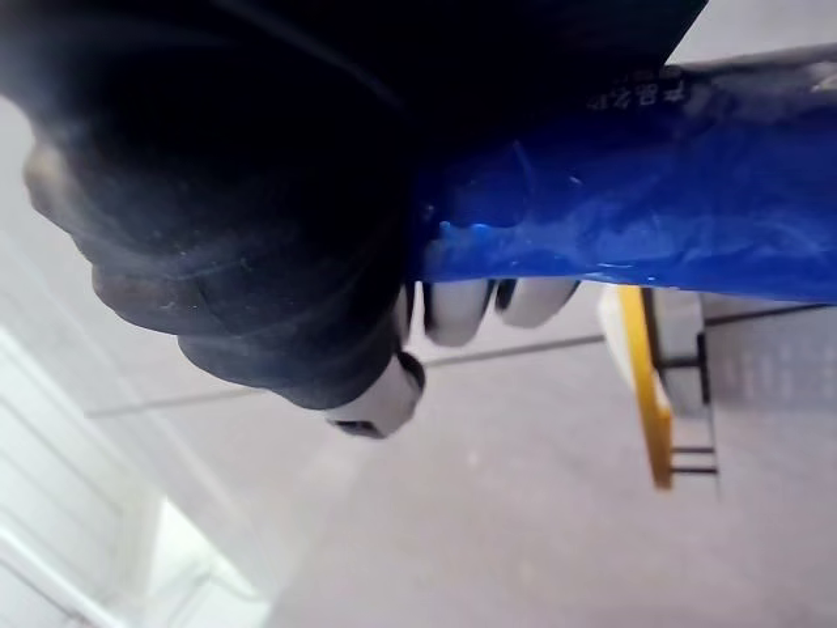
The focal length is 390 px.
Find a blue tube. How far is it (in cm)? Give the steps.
Pixel: (682, 177)
Edge pixels: (624, 77), (624, 281)
Size in pixels = 281 − 77 = 204 px
Real size ≈ 3.7 cm
Distance from the camera = focal length × real size / size in pixels = 390 × 3.7 / 204 = 7.1 cm
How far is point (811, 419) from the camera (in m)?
0.383
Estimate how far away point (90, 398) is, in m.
0.953
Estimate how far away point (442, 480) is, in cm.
60.8
